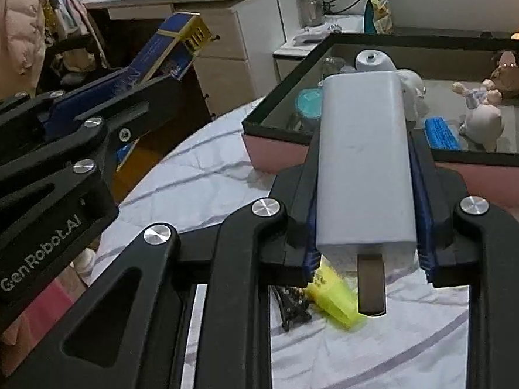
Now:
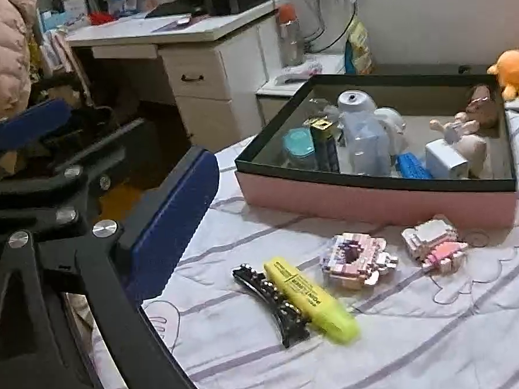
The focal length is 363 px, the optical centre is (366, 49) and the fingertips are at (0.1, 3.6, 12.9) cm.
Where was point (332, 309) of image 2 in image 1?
[337, 290]
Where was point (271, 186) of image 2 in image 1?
[280, 151]
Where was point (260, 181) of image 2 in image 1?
[268, 144]
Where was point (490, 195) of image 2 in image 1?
[517, 170]
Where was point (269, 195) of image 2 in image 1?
[278, 159]
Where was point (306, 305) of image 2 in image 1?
[309, 284]
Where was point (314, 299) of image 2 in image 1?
[319, 279]
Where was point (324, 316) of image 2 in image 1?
[328, 297]
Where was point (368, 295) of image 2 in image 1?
[377, 275]
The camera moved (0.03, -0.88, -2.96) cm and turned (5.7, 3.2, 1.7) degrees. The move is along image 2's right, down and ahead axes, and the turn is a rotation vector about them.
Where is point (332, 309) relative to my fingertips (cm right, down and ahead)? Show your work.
Match in image 1: (337, 290)
Lens distortion: too large to triangulate
Estimated depth ≈ 21.8 cm
Right of the camera ≈ -2.6 cm
Down from the camera ≈ 19.3 cm
Offset = (right, down, depth) − fingertips = (-2.6, 19.3, 21.8) − (0.1, 3.6, 12.9) = (-2.7, 15.7, 8.9) cm
Between the fingers? no
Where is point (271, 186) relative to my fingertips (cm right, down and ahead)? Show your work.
Match in image 1: (280, 151)
Lens distortion: too large to triangulate
Estimated depth ≈ 34.0 cm
Right of the camera ≈ -9.6 cm
Down from the camera ≈ 13.9 cm
Offset = (right, down, depth) − fingertips = (-9.6, 13.9, 34.0) − (0.1, 3.6, 12.9) = (-9.7, 10.3, 21.1) cm
Between the fingers? no
